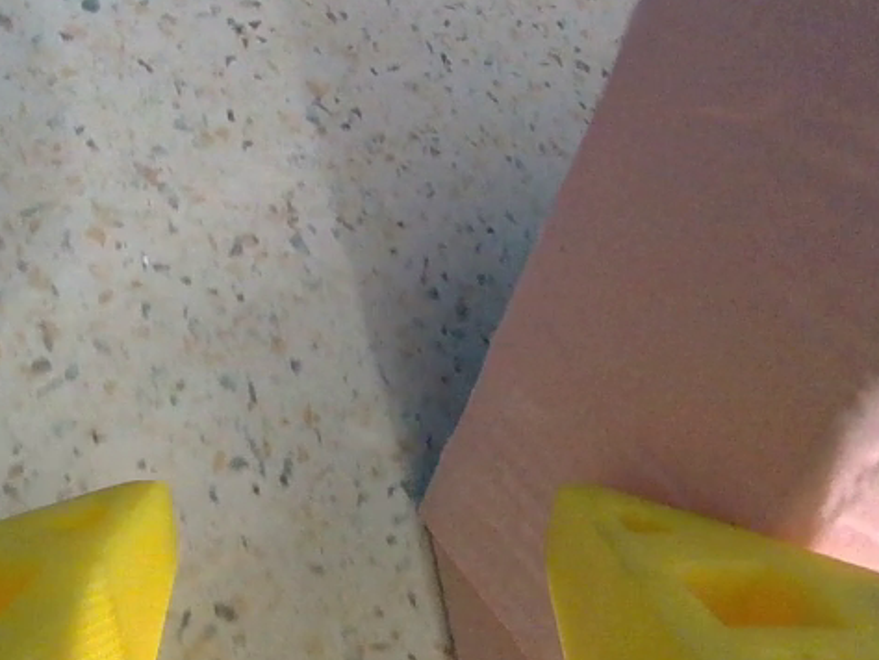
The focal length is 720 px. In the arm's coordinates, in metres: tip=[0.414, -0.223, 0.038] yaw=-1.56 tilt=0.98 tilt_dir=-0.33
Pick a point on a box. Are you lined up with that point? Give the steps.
Box: at (718, 342)
Where the gripper would land if lowered straight down: (289, 532)
Error right in the image ≈ 0.024 m
Error up in the image ≈ 0.017 m
Image right, in the arm's axes = (cos(yaw), sin(yaw)) = (cos(-1.56), sin(-1.56)) = (0.011, -1.000)
Image up, in the arm's axes = (-sin(yaw), cos(yaw)) = (1.000, 0.011)
Move = error right × image right + error up × image up = 0.024 × (0.011, -1.000) + 0.017 × (1.000, 0.011) = (0.017, -0.024) m
New position = tip + move = (0.414, -0.223) + (0.017, -0.024) = (0.431, -0.247) m
Distance to move = √(0.017² + (-0.024)²) = 0.029 m
Lined up (within 0.02 m)? 0.029 ≥ 0.02, so no
